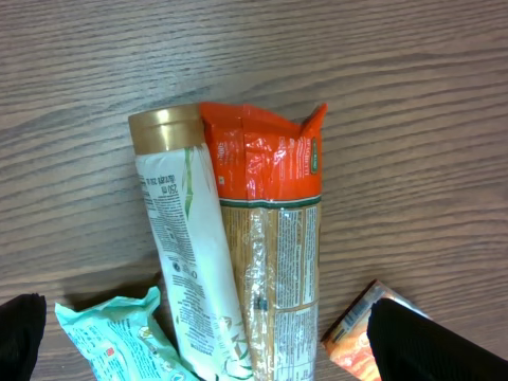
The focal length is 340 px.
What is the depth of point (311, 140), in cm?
22.9
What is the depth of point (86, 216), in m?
0.259
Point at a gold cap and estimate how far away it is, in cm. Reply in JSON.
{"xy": [165, 128], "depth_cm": 20.6}
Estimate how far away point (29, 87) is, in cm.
23.8
